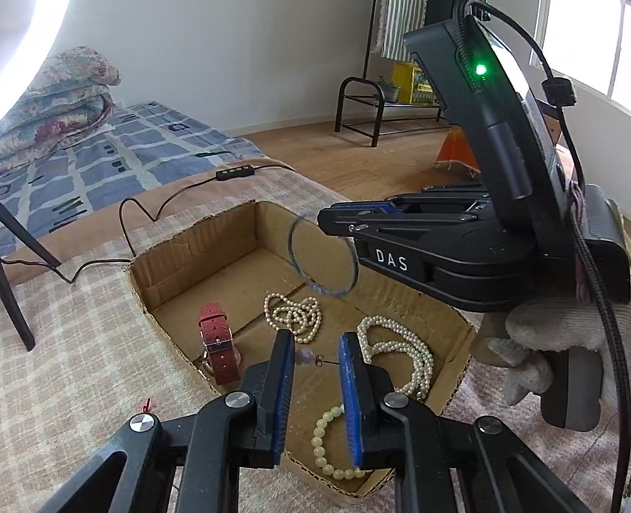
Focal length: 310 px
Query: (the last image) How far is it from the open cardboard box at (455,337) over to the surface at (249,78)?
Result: 171.2 centimetres
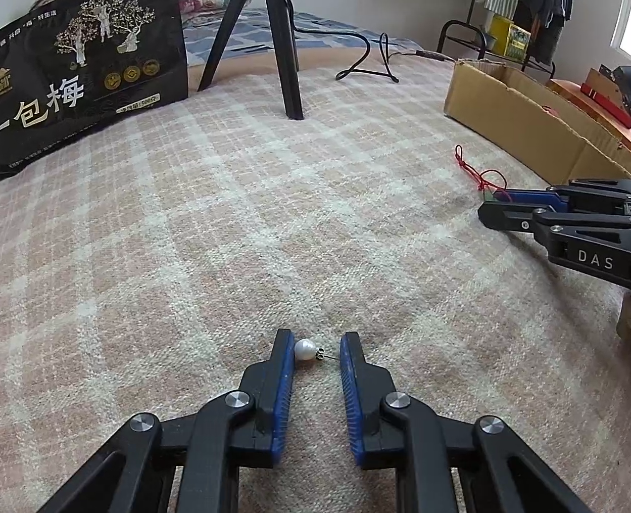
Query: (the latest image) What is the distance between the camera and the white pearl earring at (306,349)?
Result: 11.4 centimetres
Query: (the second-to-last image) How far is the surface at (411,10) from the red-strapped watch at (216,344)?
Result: 211.3 centimetres
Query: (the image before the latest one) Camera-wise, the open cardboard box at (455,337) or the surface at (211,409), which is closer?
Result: The surface at (211,409)
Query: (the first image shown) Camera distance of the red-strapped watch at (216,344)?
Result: 19.2 centimetres
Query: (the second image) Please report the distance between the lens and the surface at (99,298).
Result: 12.0 centimetres
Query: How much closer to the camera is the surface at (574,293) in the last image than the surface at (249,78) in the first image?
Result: 134.7 centimetres
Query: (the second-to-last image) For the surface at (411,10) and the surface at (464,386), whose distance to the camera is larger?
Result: The surface at (411,10)
